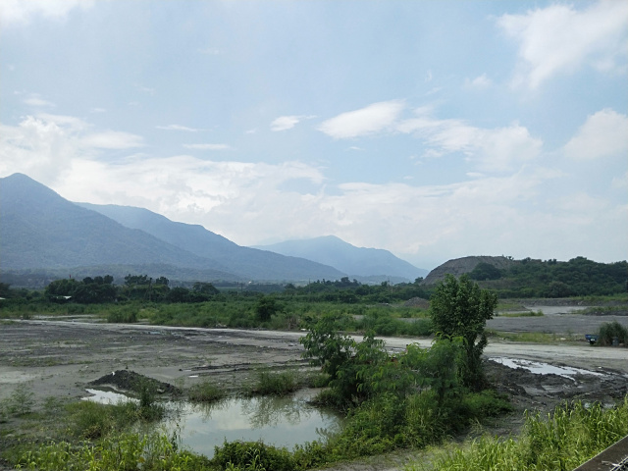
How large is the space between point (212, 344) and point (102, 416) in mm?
20273

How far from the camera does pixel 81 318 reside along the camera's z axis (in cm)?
6188

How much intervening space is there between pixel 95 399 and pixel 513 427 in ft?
37.2

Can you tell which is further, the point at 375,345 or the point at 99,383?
the point at 99,383

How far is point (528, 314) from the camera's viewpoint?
52.4 m

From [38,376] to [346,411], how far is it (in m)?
12.6

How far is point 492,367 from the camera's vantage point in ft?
59.7

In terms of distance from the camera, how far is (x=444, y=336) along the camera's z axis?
43.9ft

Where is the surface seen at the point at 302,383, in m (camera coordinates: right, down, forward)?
(-0.38, 4.99, 16.61)

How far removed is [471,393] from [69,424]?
950 centimetres

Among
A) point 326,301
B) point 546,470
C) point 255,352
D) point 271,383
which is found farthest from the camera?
point 326,301

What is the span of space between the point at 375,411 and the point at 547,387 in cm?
747

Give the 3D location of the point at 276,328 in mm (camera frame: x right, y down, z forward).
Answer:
(-3332, 8178, 43375)

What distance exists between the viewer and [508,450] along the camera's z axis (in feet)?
23.0

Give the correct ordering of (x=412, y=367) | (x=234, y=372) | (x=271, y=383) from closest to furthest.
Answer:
1. (x=412, y=367)
2. (x=271, y=383)
3. (x=234, y=372)

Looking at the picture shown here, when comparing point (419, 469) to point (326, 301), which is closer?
point (419, 469)

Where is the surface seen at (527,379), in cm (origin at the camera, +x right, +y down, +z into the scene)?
(698, 470, 1608)

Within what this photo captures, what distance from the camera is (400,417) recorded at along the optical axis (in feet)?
32.7

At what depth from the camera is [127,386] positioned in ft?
52.1

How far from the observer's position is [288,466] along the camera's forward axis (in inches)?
324

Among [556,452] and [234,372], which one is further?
[234,372]

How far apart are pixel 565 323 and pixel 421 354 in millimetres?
36916

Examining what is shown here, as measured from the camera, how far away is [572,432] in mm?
7621
